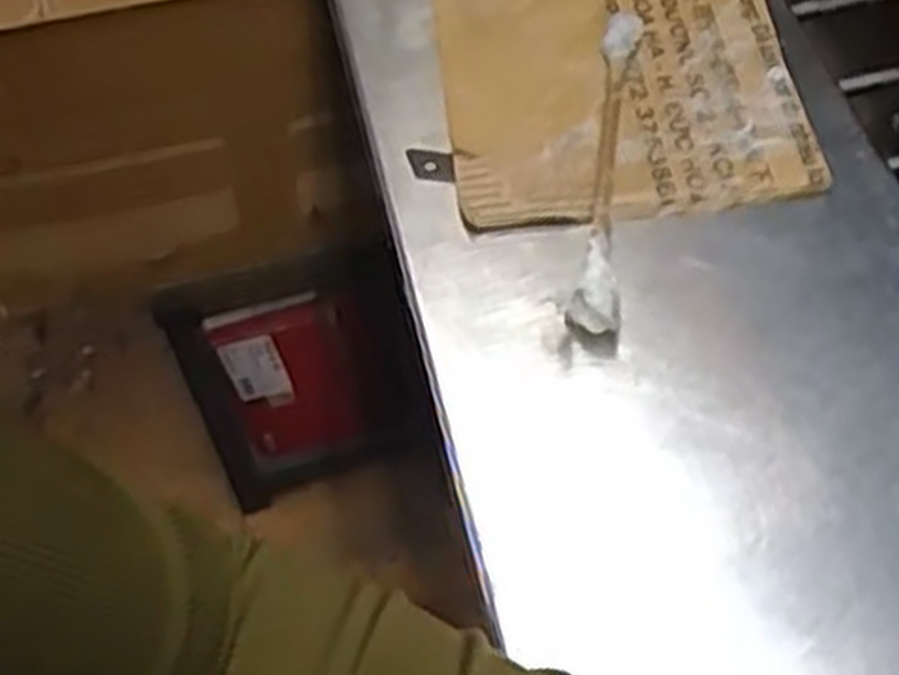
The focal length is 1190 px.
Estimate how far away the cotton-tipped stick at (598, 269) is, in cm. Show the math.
Endpoints: (615, 12), (592, 346)
Real size: about 15.6 cm
Apparent size = sqrt((615 - 592)^2 + (346 - 12)^2) = 335 px
Depth = focal length * real size / apparent size = 1190 * 15.6 / 335 = 55.4 cm
